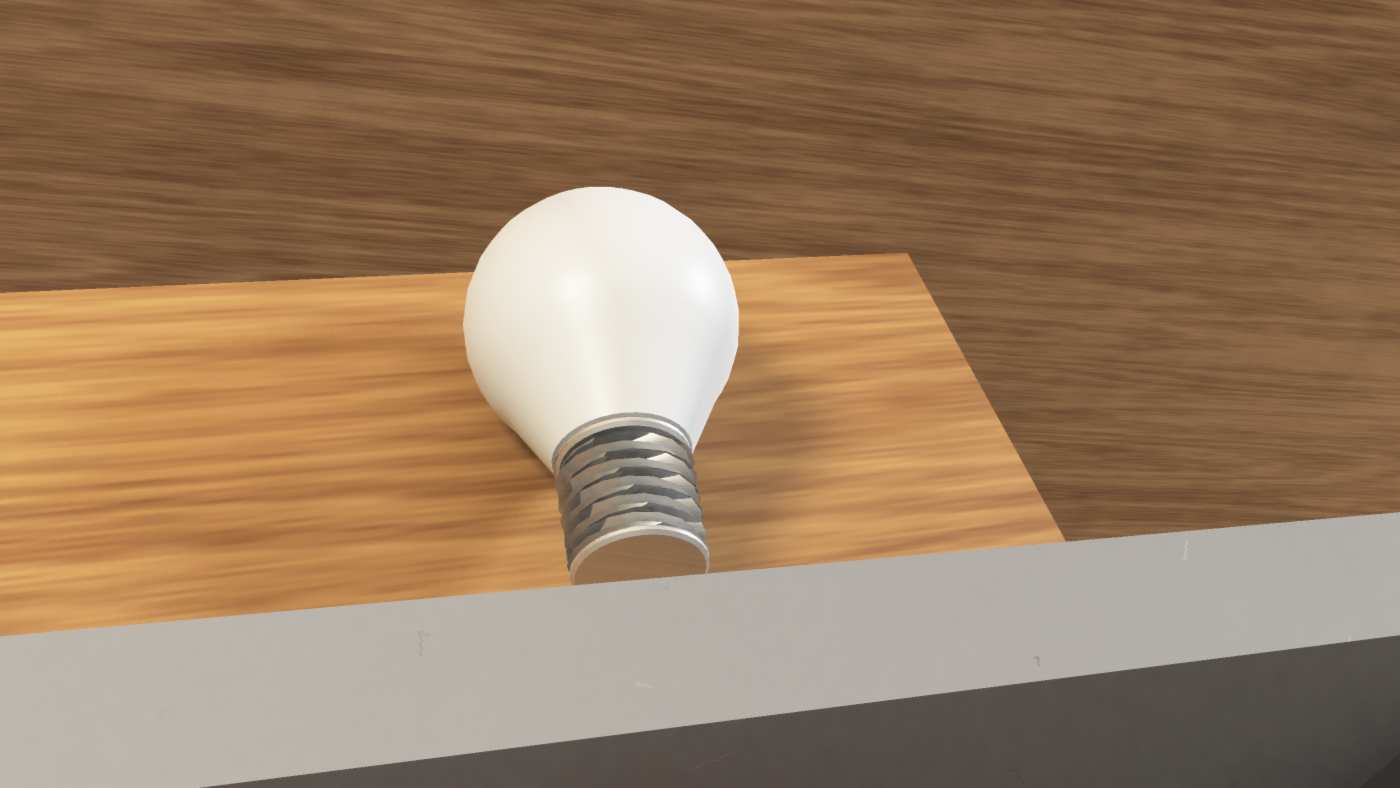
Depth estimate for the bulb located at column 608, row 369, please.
Around 11.3 inches.
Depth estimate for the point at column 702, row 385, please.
Around 11.6 inches.
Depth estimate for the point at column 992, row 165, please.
Around 30.5 inches.
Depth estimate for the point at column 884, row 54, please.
Around 28.2 inches.
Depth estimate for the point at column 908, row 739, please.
Around 8.5 inches.
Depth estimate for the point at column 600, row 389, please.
Around 11.3 inches.
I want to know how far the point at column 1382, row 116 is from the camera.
Around 31.9 inches.
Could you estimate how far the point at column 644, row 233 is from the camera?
11.5 inches, roughly.
